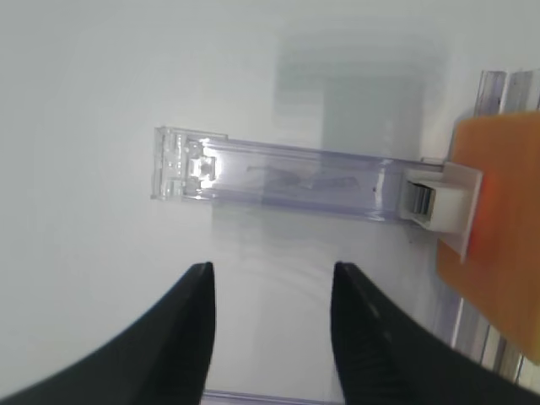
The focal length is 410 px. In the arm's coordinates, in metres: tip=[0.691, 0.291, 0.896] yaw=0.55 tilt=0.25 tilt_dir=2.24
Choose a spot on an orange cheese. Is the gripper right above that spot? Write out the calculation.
Orange cheese: at (498, 219)
Going straight down, the gripper lands at: (277, 210)
Error right in the picture: about 0.085 m
Error up in the picture: about 0.009 m, after correcting for the viewing angle (in raw pixels, the point is below the landing spot)
Picture right, in the arm's axes = (cos(yaw), sin(yaw)) = (cos(0.55), sin(0.55)) = (0.853, 0.523)
Picture up, in the arm's axes = (-sin(yaw), cos(yaw)) = (-0.523, 0.853)
Move = error right * picture right + error up * picture up = 0.085 * (0.853, 0.523) + 0.009 * (-0.523, 0.853) = (0.068, 0.052) m
New position = tip + move = (0.691, 0.291) + (0.068, 0.052) = (0.759, 0.343) m
Distance to move = sqrt(0.068^2 + 0.052^2) = 0.086 m
Lined up (within 0.02 m)? 0.086 >= 0.02, so no
